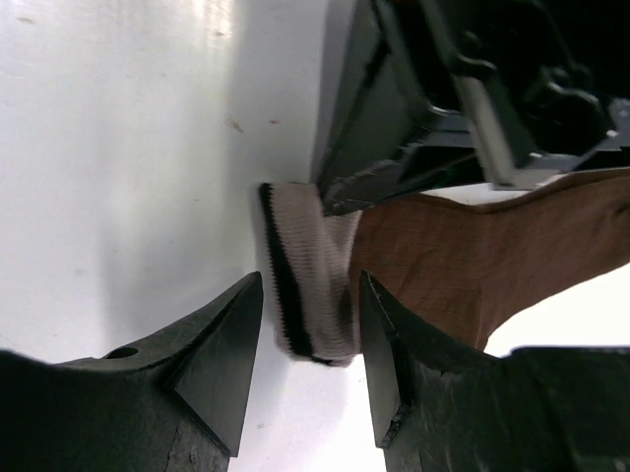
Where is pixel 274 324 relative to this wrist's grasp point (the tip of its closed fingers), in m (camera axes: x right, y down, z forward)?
(-0.017, 0.022, 0.024)

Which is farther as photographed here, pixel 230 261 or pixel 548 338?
pixel 548 338

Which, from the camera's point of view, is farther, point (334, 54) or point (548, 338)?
point (548, 338)

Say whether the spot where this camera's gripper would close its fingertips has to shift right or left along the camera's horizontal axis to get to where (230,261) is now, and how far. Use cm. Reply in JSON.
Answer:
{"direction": "left", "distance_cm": 3.1}

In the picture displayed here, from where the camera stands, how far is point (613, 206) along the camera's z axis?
23.9 cm

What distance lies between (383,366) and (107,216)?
0.335ft

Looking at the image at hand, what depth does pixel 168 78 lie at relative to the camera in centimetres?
12.2

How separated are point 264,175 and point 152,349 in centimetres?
8.4

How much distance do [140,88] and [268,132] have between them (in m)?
0.044

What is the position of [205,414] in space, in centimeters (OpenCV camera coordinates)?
(-2.5, 3.8, 8.0)

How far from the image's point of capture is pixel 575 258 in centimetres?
24.3

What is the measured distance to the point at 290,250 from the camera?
5.94 inches

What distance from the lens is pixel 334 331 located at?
16.3cm

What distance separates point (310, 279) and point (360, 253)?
30 mm

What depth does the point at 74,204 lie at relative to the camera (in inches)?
4.86

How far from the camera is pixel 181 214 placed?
5.49 inches

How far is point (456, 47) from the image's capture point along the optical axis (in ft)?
0.201

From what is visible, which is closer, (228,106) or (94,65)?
(94,65)

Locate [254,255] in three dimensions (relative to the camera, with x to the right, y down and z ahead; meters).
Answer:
(-0.028, 0.009, 0.158)

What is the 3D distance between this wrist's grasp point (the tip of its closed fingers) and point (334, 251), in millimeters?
17

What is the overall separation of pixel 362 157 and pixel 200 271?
83mm

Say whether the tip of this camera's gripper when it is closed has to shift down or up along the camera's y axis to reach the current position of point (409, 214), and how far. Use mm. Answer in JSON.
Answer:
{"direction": "up", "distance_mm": 27}

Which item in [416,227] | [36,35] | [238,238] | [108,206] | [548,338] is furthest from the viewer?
[548,338]

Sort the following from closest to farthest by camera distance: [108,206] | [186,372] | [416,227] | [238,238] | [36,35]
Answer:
[186,372]
[36,35]
[108,206]
[238,238]
[416,227]

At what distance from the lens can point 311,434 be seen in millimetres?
213

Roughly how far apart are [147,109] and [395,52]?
0.274ft

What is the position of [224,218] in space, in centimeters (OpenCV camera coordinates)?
(-3.7, -0.6, 14.7)
